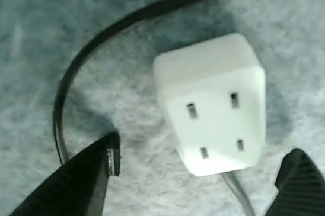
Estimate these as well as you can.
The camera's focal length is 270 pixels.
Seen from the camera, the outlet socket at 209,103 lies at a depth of three inches.
